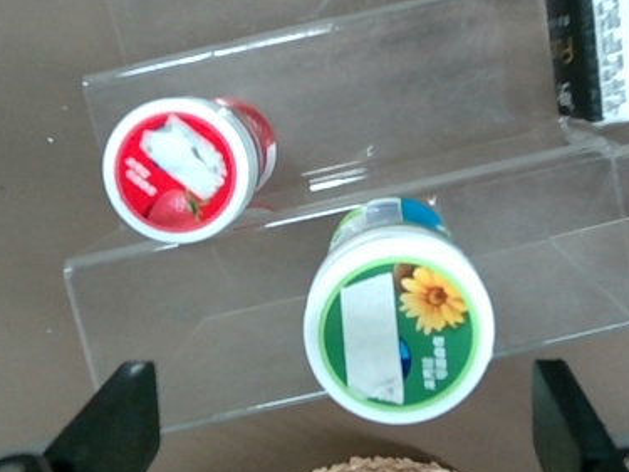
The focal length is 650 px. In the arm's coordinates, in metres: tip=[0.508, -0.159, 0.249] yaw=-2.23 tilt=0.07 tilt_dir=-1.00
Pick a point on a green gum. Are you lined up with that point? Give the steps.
Green gum: at (398, 318)
Where the gripper would land: (352, 328)
Gap right in the image ~ 0.013 m
Gap up in the image ~ 0.003 m
Image right, in the arm's axes = (cos(yaw), sin(yaw)) = (cos(-2.23), sin(-2.23)) = (-0.612, -0.790)
Image up, in the arm's axes = (-sin(yaw), cos(yaw)) = (0.790, -0.612)
Move = gap right * image right + gap up * image up = 0.013 * (-0.612, -0.790) + 0.003 * (0.790, -0.612) = (-0.006, -0.012) m
Target = tip + move = (0.508, -0.159) + (-0.006, -0.012) = (0.502, -0.171) m
Distance to move = sqrt((-0.006)**2 + (-0.012)**2) = 0.013 m
Lined up (within 0.02 m)? 0.013 < 0.02, so yes
